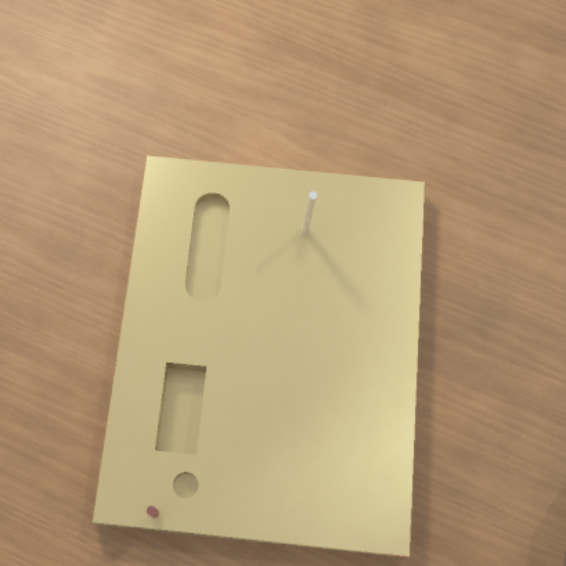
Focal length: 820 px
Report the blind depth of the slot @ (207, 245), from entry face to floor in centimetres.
0.6
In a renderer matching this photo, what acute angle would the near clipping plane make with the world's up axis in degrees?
70
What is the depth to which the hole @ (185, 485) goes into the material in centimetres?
0.7
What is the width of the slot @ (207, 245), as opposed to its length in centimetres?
1.9
